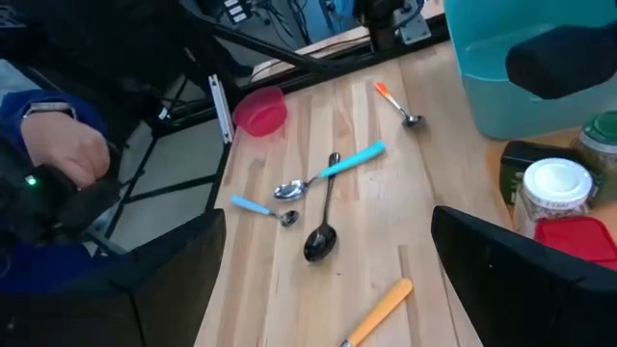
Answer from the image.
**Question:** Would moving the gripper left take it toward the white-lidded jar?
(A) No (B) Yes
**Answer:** (A)

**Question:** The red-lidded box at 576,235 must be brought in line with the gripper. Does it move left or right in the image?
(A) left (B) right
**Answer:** (A)

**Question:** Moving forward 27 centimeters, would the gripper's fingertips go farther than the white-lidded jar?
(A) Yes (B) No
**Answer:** (A)

